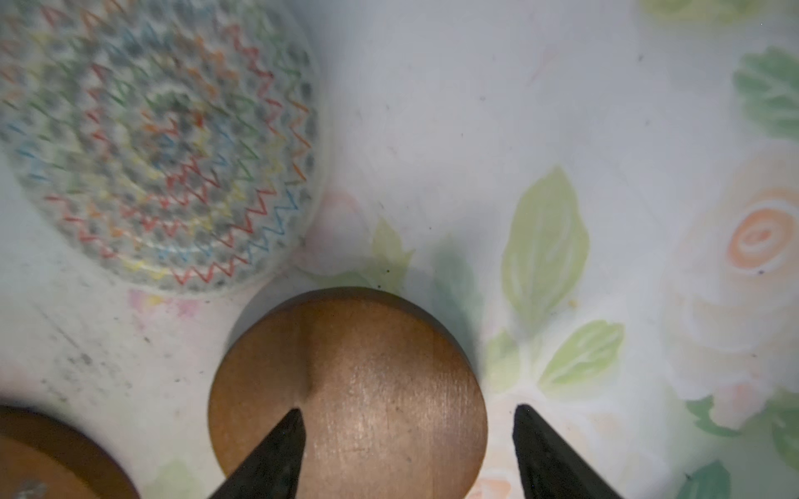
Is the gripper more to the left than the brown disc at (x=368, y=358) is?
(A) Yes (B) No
B
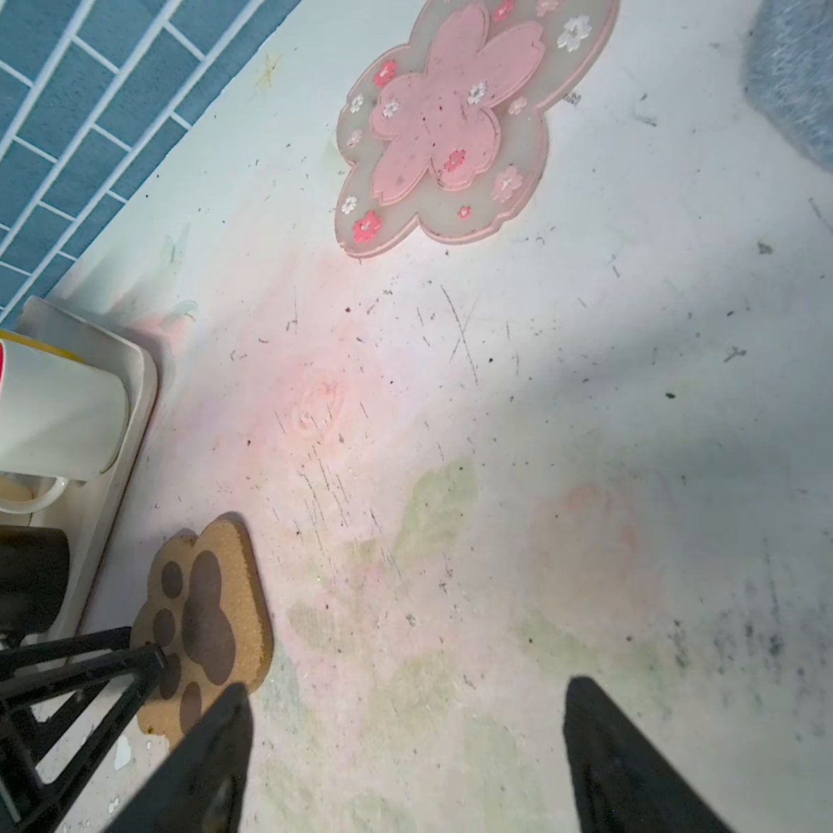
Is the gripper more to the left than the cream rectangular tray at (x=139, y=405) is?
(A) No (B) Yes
A
